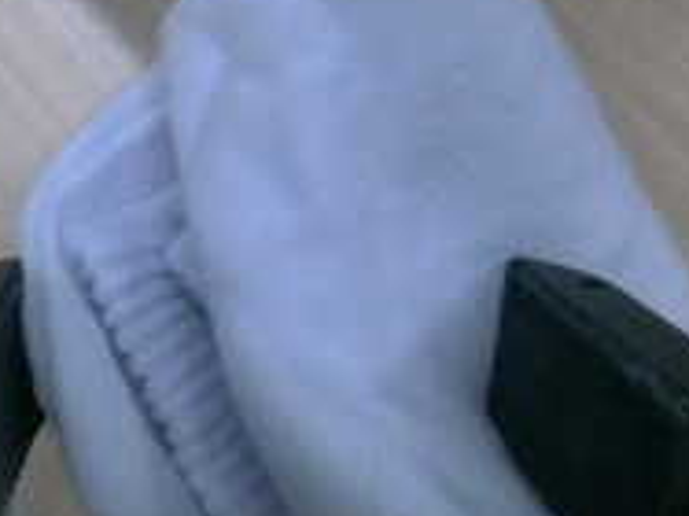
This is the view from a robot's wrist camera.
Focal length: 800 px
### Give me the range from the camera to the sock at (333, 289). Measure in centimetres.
Around 9 cm.

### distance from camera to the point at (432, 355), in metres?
Around 0.10 m.

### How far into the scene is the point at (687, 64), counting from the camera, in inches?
Around 6 in.

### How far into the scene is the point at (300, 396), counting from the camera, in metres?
Around 0.09 m.

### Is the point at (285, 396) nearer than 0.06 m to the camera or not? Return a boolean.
False

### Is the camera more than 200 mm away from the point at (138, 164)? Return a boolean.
False

